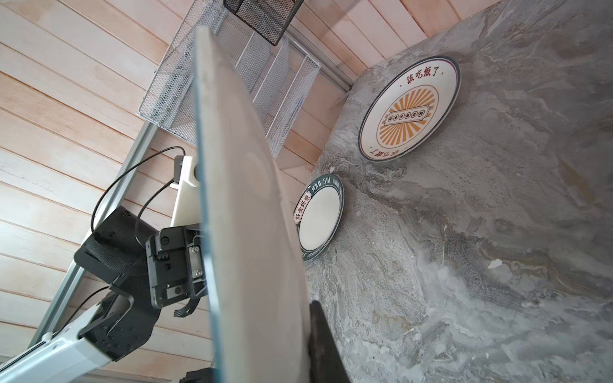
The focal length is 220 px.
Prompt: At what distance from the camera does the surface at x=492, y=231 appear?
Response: Around 25.1 cm.

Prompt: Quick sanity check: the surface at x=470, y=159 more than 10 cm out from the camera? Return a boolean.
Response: True

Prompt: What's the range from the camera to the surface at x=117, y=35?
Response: Around 49.7 cm.

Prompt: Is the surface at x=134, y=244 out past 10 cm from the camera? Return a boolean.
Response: True

